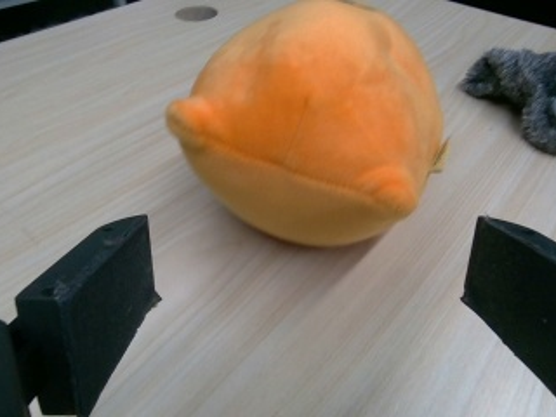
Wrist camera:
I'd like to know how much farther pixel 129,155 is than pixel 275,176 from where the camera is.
4.5 inches
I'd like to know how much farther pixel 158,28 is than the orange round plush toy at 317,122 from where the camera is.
10.7 inches
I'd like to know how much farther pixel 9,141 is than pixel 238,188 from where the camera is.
4.4 inches
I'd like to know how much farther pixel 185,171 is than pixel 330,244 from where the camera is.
3.0 inches
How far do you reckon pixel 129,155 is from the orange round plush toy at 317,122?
6.7 inches
